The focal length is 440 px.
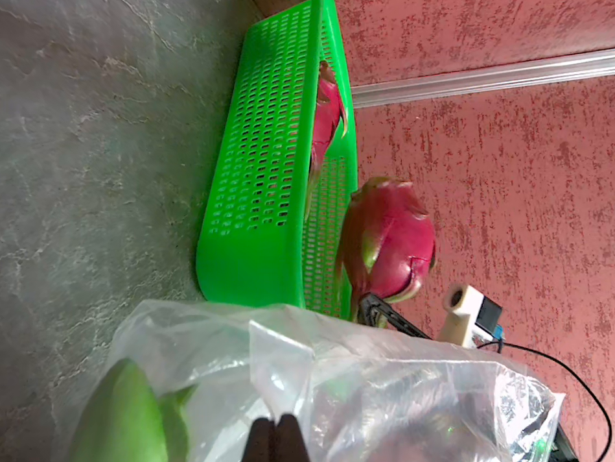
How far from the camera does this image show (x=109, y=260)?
247mm

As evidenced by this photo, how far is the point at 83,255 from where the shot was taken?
0.226 m

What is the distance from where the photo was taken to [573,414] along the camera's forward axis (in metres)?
0.803

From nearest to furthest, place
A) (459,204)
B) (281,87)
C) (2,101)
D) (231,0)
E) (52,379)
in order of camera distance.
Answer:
(2,101) < (52,379) < (281,87) < (231,0) < (459,204)

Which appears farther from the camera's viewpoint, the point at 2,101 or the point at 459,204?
the point at 459,204

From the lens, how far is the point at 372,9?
555mm

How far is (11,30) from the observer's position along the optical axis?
18.2 cm

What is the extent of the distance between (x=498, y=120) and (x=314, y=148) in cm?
55.1

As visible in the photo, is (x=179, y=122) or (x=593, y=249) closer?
(x=179, y=122)

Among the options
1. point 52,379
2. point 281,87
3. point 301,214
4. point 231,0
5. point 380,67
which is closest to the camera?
point 52,379

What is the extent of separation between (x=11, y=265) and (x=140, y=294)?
9.9cm

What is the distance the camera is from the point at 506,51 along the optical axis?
0.742m

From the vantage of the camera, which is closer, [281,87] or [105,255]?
[105,255]

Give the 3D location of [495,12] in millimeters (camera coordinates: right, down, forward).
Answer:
(253, -278, 590)

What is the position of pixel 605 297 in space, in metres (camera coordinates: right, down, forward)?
(0.503, 0.102, 0.795)

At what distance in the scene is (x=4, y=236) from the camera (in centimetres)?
18.0

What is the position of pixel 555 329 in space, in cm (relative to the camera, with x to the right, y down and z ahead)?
(42.6, 15.7, 81.1)

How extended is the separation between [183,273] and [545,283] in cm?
70.6

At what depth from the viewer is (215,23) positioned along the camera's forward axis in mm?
398

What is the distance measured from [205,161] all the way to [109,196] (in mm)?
132

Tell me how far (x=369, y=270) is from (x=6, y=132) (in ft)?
1.144

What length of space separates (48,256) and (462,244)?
761 mm

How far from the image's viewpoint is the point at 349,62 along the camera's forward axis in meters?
0.722
